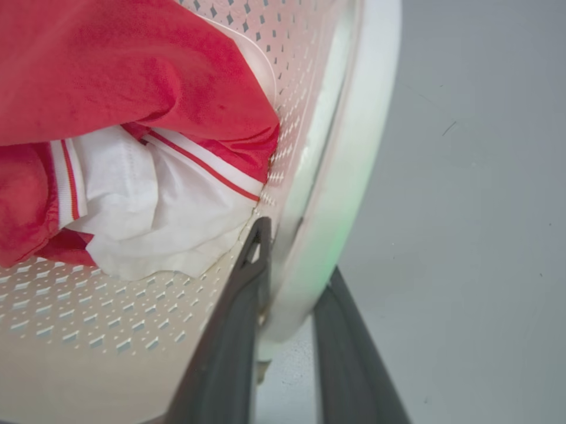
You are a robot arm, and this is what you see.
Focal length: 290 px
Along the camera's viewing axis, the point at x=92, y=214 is 7.4 in out.
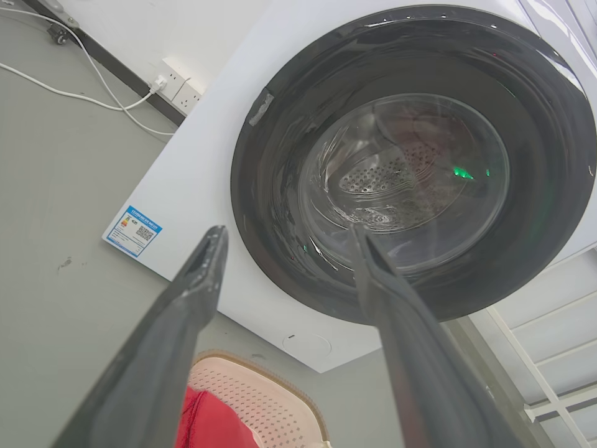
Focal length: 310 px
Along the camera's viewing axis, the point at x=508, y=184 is 16.9 in out.
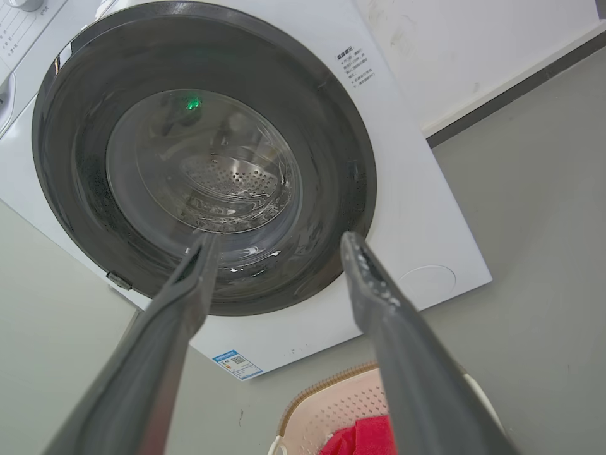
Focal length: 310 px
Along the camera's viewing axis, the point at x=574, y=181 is 27.5 in out.
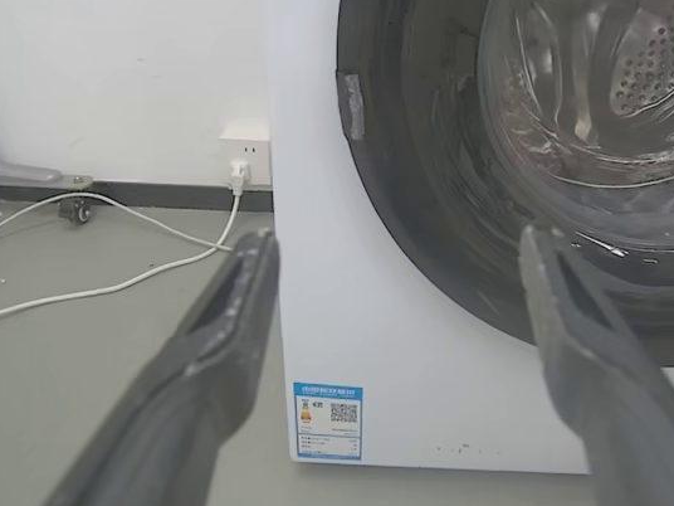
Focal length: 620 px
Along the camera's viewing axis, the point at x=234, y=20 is 41.7 in out.
